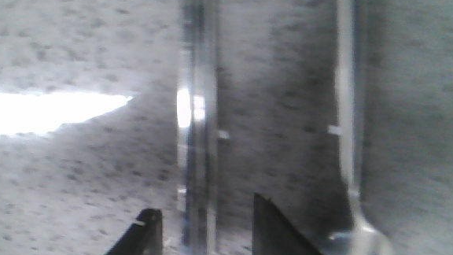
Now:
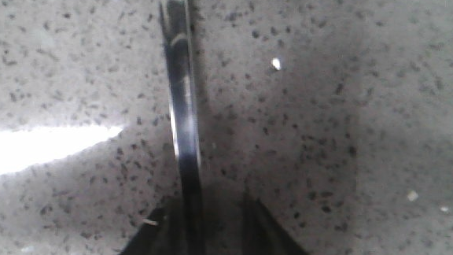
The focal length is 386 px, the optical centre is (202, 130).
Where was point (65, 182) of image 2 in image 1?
[228, 59]
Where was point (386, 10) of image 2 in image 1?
out of view
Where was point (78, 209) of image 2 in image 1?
[235, 86]
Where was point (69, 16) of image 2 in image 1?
out of view
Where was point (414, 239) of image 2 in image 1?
out of view
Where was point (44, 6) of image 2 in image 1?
out of view
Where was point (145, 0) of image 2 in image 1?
out of view
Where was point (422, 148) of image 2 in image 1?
out of view
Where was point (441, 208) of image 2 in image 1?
out of view
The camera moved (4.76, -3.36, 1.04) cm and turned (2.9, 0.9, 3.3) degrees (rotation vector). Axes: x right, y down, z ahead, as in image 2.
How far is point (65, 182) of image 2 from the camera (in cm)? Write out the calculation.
Same point in image 1: (228, 59)
Lens distortion: small
Corrected for the turn = (228, 59) rotated by (-2.9, -0.9, -3.3) degrees = (218, 78)
Disparity in x = 218 − 65 = 153 px
Pixels from centre = 218 − 202 = 16 px
Depth = (focal length × move right − pixels from centre × move ahead) / disparity = (386 × 4.76 − 16 × 1.04) / 153 = (1837.36 − 16.64) / 153 = 1820.72 / 153 = 11.9 cm
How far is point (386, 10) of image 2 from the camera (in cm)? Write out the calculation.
Same point in image 1: out of view, so can't triangulate
Depth by eye ≈ 11.7 cm
